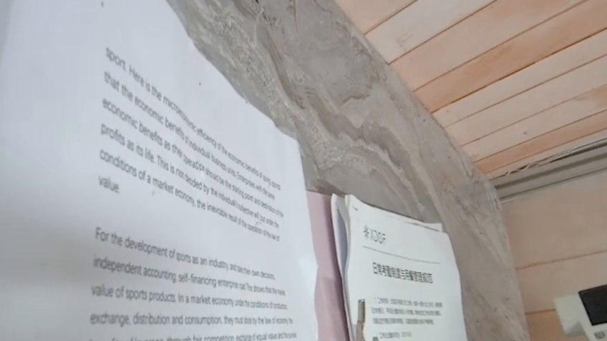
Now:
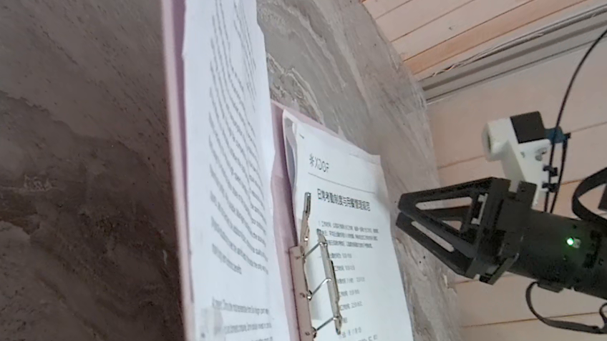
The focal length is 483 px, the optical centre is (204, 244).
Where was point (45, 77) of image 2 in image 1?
hidden
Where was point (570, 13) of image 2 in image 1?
out of view
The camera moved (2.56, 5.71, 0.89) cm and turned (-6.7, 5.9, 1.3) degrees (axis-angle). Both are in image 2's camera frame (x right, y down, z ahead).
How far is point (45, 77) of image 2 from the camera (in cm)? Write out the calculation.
Match in image 1: hidden, so can't triangulate
Depth ≈ 19.8 cm
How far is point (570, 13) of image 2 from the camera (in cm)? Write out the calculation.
Match in image 1: out of view, so can't triangulate
Depth ≈ 73.6 cm
